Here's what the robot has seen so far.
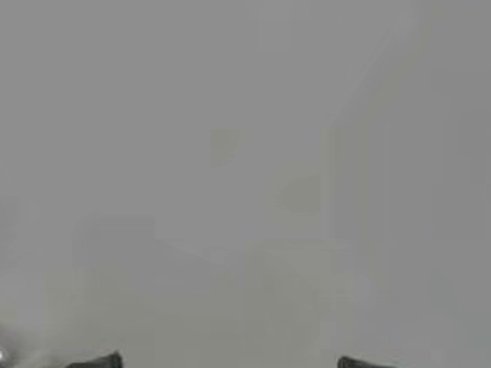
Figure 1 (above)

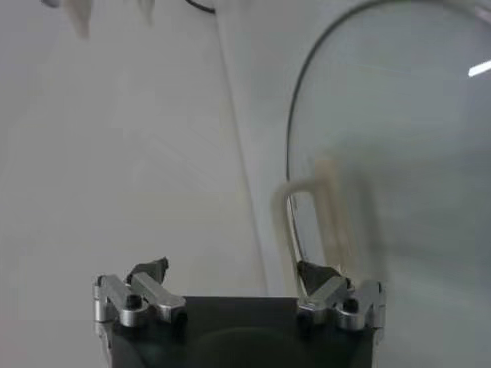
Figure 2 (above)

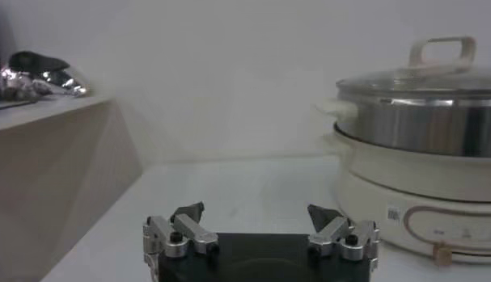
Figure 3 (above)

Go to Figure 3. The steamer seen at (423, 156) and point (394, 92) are 83 mm apart.
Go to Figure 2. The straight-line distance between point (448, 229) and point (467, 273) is 26 mm.
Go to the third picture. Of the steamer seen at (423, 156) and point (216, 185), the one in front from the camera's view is the steamer seen at (423, 156).
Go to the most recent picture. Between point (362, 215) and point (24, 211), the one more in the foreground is point (362, 215).
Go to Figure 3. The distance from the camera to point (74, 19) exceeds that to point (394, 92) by 383 mm.
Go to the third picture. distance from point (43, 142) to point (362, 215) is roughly 898 mm
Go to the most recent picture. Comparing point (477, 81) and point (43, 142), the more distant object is point (43, 142).
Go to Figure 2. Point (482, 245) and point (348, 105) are 138 mm apart.
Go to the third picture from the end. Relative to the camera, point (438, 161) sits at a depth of 686 mm.
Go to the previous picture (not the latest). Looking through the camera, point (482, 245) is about 182 mm away.
